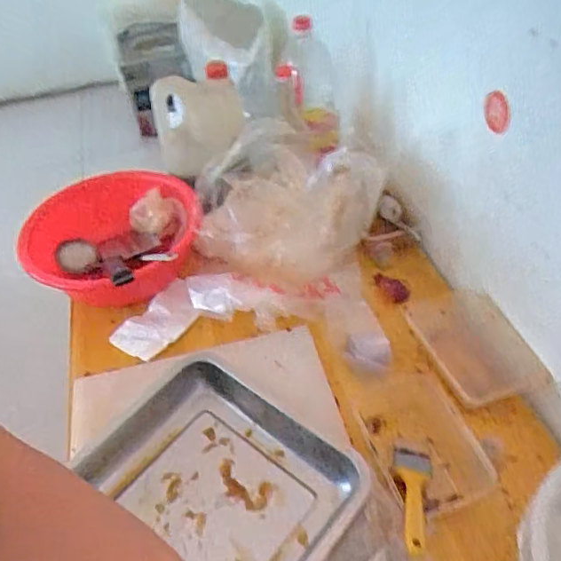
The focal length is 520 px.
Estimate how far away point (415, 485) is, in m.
0.553
